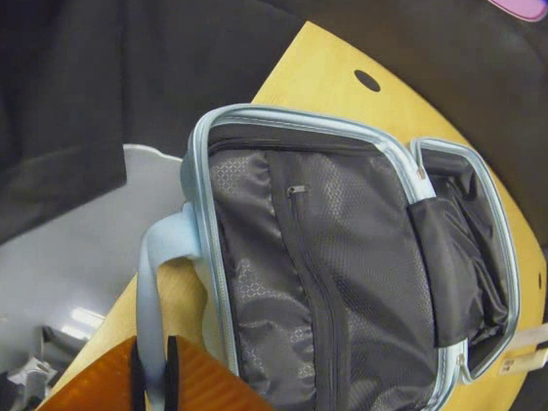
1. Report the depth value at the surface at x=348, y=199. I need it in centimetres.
Around 28.2 cm.
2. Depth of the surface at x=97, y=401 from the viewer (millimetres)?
Around 70 mm.
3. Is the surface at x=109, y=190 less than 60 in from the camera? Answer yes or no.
Yes.
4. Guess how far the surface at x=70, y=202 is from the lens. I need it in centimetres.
Around 75.5 cm.
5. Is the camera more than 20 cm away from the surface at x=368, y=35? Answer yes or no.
Yes.
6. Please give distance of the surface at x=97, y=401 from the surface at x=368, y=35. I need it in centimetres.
Around 68.6 cm.
